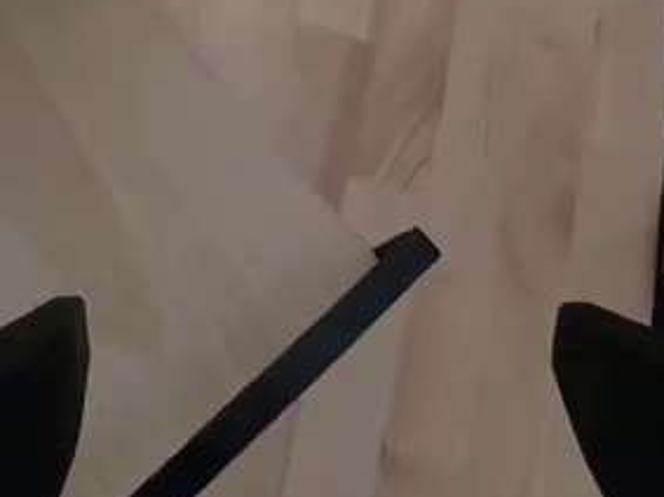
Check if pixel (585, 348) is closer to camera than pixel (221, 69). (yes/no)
Yes
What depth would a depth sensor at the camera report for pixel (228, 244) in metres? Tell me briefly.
0.233 meters, roughly.
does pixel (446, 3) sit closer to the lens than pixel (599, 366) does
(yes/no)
No
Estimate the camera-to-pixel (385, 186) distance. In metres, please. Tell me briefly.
Approximately 0.418 meters.
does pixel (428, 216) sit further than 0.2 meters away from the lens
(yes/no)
Yes
